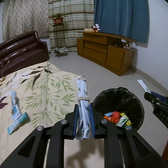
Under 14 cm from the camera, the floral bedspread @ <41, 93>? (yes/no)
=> No
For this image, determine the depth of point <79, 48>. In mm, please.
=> 1920 mm
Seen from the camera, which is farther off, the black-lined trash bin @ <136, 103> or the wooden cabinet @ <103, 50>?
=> The wooden cabinet
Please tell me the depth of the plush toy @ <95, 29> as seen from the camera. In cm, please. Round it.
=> 146 cm
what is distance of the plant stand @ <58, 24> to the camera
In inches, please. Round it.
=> 63 in
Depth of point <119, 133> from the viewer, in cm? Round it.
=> 6 cm
